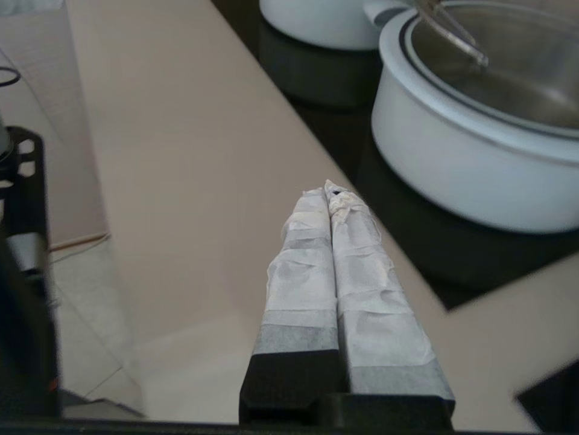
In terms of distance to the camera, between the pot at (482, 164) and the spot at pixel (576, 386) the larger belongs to the pot at (482, 164).
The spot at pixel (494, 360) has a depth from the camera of 32.1 centimetres.
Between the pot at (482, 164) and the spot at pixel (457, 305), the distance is 13.9 centimetres.
